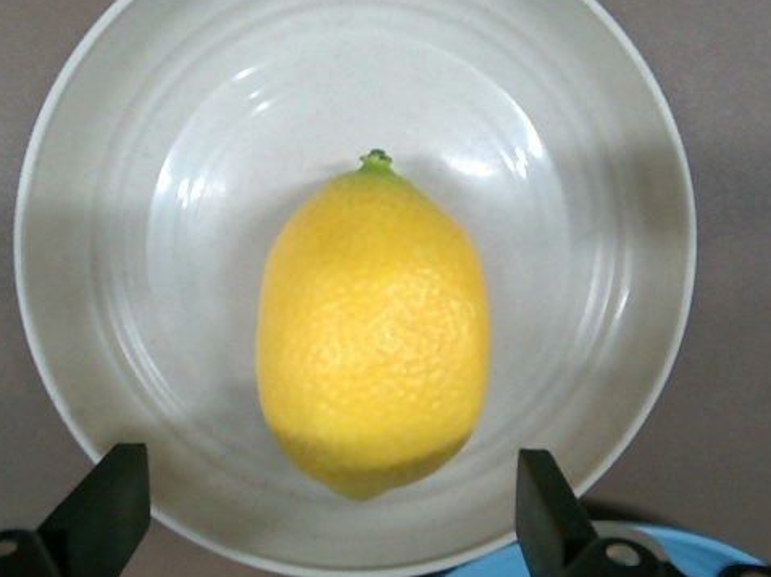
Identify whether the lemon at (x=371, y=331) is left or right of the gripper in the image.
right
